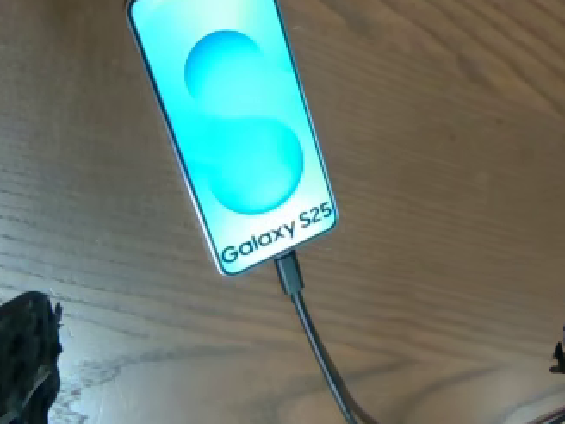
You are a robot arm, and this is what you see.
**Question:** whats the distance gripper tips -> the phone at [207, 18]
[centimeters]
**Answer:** 18.9

